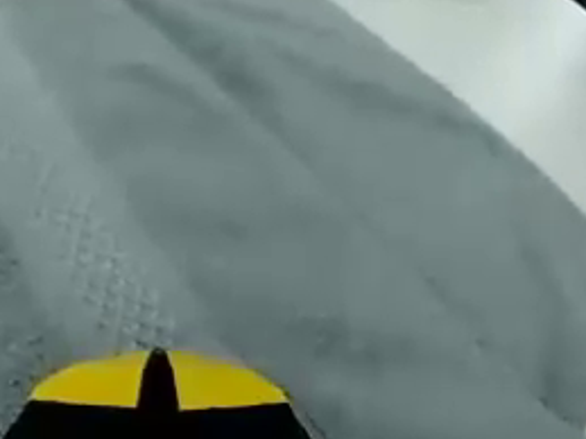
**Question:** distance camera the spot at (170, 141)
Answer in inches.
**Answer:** around 6.8 in

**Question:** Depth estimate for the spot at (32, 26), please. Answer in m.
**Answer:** around 0.187 m

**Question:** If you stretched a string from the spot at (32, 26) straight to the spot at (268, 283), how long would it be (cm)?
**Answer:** around 16.1 cm

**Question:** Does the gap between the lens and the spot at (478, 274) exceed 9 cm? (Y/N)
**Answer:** Y

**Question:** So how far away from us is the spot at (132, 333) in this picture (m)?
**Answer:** around 0.122 m

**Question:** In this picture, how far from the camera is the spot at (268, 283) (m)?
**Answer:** around 0.149 m

